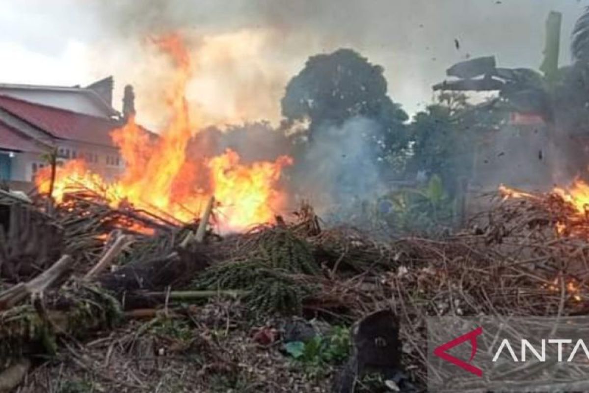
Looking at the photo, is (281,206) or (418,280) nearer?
(418,280)

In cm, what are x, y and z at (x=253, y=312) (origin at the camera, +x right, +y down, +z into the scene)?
(-32, 88, 477)

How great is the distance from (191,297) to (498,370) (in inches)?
96.1

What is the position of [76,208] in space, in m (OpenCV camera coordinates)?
(-2.61, 0.14, 7.51)

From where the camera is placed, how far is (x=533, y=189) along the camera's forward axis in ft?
41.7

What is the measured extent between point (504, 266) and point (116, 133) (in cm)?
1177

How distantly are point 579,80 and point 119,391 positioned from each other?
12314 mm

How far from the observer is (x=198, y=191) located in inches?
486

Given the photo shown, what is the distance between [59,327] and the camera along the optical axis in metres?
4.01

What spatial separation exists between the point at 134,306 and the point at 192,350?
37.8 inches

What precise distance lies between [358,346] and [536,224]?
11.6 feet

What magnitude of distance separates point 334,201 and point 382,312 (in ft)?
43.7

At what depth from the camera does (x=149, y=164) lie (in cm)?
1208

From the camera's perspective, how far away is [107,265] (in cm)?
544

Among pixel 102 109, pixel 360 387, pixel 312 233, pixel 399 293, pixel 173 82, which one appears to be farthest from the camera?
pixel 102 109

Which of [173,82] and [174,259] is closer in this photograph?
[174,259]

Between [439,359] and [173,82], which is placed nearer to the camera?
[439,359]

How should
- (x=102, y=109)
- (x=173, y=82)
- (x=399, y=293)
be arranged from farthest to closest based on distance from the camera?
1. (x=102, y=109)
2. (x=173, y=82)
3. (x=399, y=293)

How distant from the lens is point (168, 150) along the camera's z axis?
12461 mm

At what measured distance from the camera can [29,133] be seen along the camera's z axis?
17578 mm

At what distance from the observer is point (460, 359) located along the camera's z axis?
3.85 m

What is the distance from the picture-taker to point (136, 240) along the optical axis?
21.6 ft

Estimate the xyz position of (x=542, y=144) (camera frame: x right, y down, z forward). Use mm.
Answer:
(5336, -1114, 13461)
